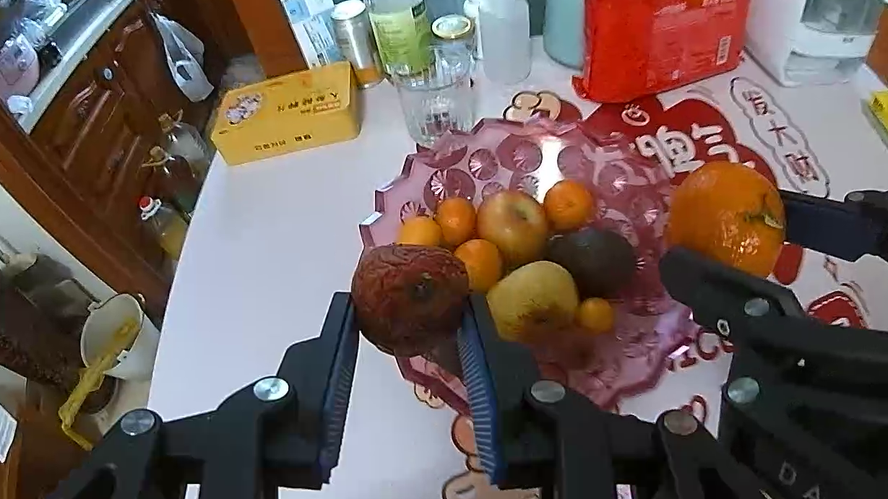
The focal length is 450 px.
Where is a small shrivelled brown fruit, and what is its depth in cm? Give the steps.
Location: (410, 293)
Endpoints: (353, 301), (465, 301)
Apparent size = 465 − 353 = 112 px
Real size ≈ 2.8 cm
Distance = focal length × real size / apparent size = 450 × 2.8 / 112 = 11.2 cm
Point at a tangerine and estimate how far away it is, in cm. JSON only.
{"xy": [727, 211], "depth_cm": 10.9}
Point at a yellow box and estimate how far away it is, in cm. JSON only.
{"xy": [297, 110], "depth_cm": 51.5}
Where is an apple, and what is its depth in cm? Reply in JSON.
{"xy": [510, 218], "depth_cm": 35.1}
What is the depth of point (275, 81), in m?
0.57
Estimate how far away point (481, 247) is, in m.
0.33
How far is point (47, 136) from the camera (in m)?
0.93
